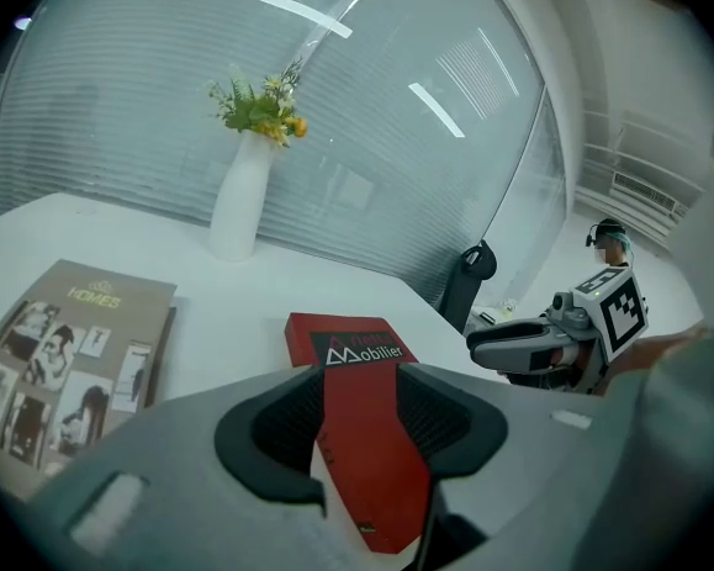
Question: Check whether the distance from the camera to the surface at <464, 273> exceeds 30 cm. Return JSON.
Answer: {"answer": true}

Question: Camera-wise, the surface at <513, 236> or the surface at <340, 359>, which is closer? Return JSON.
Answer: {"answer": "surface at <340, 359>"}

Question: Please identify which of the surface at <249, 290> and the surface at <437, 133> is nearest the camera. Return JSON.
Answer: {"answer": "surface at <249, 290>"}

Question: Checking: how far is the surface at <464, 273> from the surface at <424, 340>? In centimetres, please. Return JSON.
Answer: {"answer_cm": 52.2}

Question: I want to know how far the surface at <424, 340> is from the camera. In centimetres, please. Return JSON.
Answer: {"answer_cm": 40.9}

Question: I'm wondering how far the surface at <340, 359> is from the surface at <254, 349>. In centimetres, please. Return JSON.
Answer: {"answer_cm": 10.3}

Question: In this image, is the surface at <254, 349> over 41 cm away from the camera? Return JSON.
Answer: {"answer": false}

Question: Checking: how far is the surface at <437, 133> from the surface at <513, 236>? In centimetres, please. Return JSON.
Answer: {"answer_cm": 104.0}

